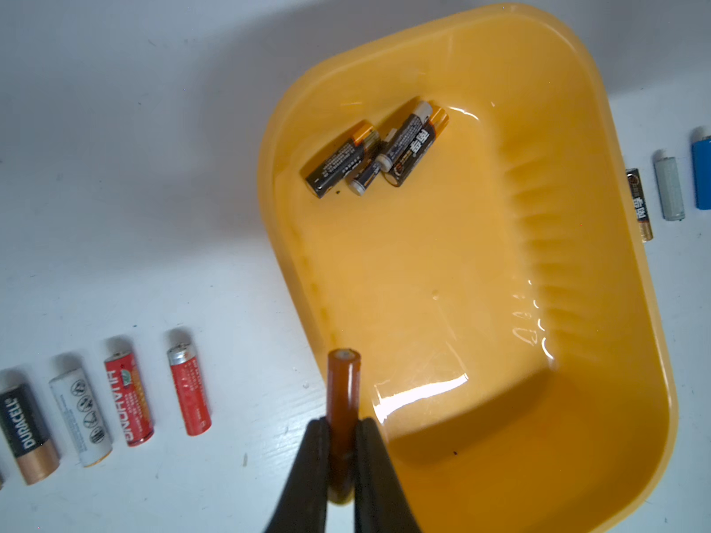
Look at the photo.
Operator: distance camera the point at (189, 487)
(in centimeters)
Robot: 17.9
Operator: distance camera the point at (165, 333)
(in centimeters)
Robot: 16.9
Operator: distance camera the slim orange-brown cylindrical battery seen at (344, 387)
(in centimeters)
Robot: 8.6
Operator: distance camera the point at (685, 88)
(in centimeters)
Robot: 22.8
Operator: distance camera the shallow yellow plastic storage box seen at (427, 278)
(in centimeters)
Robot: 19.7
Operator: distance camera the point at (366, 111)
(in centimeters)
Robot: 16.9
